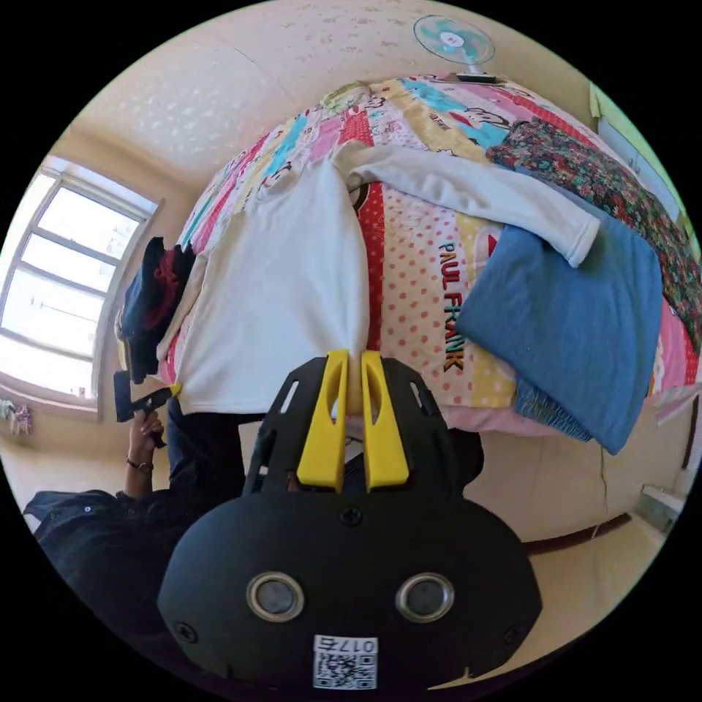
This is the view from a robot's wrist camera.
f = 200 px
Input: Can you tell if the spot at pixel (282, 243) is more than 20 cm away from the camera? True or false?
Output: true
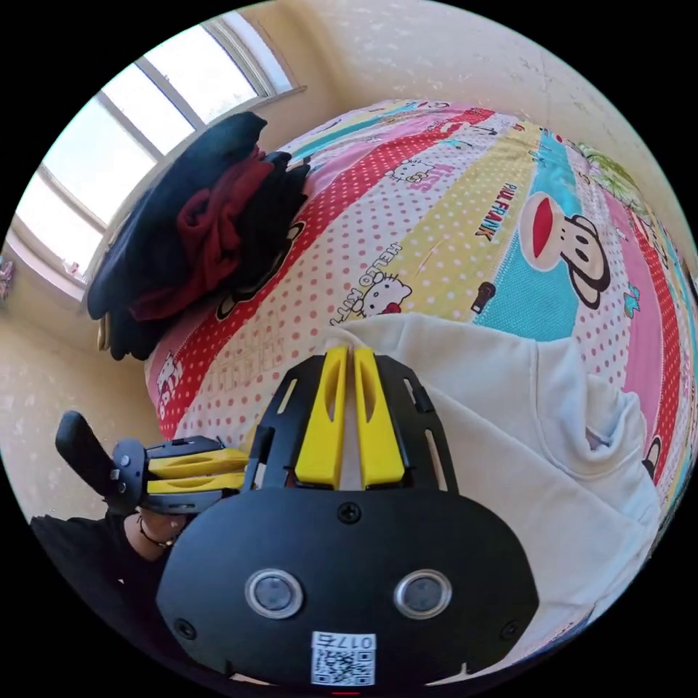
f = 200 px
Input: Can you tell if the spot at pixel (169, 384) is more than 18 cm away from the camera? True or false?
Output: true
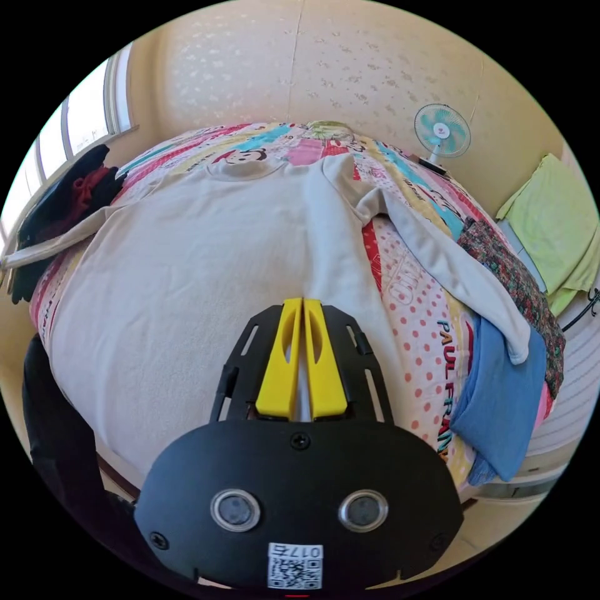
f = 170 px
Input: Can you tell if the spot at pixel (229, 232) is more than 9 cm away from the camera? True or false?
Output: true
